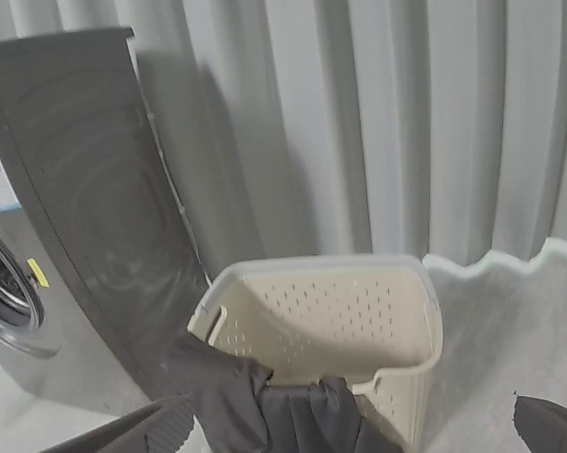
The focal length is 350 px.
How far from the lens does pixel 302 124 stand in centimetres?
91.2

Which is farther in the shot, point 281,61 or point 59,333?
point 281,61

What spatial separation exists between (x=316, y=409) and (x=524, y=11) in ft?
3.091

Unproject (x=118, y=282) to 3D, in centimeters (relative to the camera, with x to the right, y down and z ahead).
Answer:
(-32.5, 10.7, 66.1)

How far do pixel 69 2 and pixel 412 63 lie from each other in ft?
3.062

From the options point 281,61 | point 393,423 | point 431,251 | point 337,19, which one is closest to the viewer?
point 393,423

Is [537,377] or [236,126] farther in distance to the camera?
[236,126]

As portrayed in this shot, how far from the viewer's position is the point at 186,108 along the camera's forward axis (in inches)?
36.74

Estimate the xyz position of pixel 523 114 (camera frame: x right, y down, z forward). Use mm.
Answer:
(613, -299, 744)

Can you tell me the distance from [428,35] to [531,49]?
0.264m

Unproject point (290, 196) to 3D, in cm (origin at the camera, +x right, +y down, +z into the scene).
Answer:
(1.9, -9.0, 104.0)

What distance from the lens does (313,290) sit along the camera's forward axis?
66.7 cm

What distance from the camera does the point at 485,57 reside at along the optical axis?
683 mm

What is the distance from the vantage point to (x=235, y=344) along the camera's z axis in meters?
0.664

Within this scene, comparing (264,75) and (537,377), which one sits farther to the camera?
(264,75)

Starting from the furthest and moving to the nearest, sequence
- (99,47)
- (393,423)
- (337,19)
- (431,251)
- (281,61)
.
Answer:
(431,251)
(281,61)
(337,19)
(99,47)
(393,423)

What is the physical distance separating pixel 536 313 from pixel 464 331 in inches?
8.57

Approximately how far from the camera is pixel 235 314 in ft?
2.202

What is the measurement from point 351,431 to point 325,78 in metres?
0.731

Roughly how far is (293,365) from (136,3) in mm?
977

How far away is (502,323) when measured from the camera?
783 millimetres

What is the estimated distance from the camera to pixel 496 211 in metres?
0.914

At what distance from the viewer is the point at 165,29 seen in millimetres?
831
